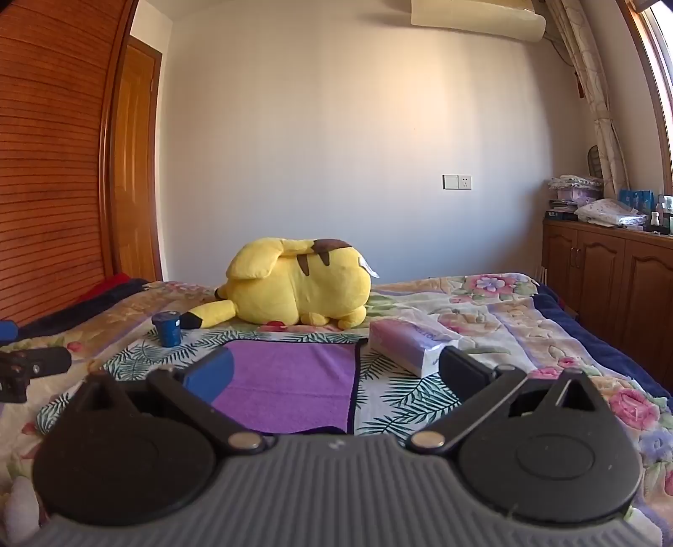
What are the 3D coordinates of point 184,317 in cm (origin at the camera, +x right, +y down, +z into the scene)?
(-36.7, 9.9, 68.0)

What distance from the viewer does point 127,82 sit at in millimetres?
1305

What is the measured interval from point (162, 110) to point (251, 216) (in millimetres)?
1054

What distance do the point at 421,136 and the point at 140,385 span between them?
1784 millimetres

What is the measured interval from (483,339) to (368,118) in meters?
1.412

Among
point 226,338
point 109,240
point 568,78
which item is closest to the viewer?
point 226,338

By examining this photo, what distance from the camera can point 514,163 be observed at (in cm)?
152.7

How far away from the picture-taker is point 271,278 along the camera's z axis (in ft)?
2.467

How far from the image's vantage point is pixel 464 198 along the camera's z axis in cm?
161.7

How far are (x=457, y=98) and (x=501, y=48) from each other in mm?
549

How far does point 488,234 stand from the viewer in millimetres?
1640

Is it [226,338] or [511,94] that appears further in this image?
[511,94]

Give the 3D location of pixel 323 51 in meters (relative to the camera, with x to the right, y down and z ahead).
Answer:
(-0.087, -1.336, 1.508)

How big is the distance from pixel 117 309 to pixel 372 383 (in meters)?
0.744

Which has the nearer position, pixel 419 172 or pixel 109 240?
pixel 109 240

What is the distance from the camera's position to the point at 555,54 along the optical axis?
1.293 meters

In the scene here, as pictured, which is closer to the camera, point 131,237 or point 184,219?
point 131,237

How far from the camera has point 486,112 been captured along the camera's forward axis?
58.55 inches

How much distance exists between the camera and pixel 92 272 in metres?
0.798

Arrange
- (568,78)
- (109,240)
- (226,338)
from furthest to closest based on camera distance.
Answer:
1. (568,78)
2. (109,240)
3. (226,338)

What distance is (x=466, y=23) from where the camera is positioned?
126.6cm

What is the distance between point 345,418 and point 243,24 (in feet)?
7.399

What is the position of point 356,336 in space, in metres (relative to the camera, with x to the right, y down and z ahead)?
(0.038, 0.127, 0.642)
